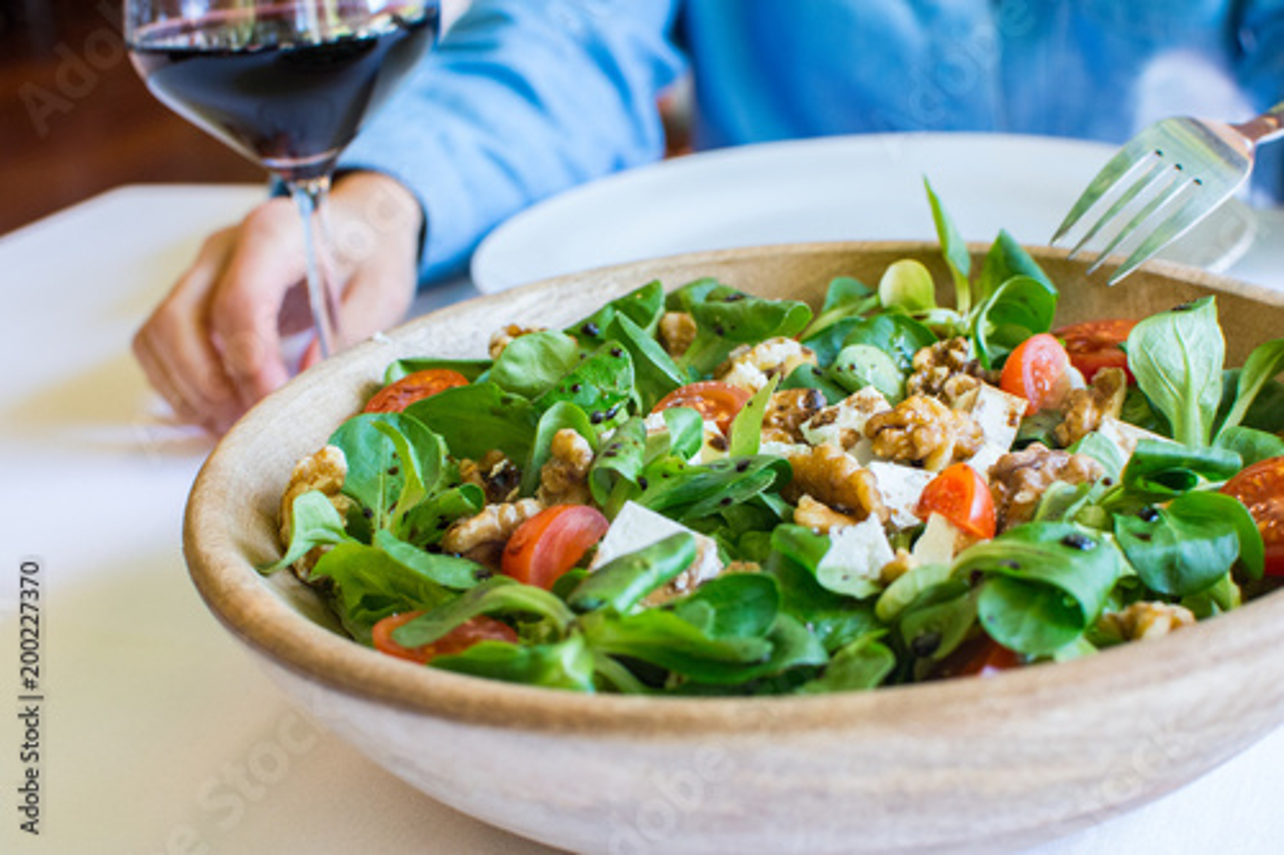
Say how far the sliced tomato @ (442, 643) is from the white plate @ (820, 204). (Unit: centimeters)
37.5

Length of the straight line joining the feta cheese cube @ (650, 532) and the surface at (404, 494)? (Unit: centimeters)
8.2

Along the viewing direction, how far away is the sliced tomato @ (442, 643)? (Unit: centimeters)
41.9

how far between the glass stem @ (319, 263) and the walnut piece @ (309, 481)
(Unit: centimeters)
14.3

which one is more distant the white plate or the glass stem
white plate

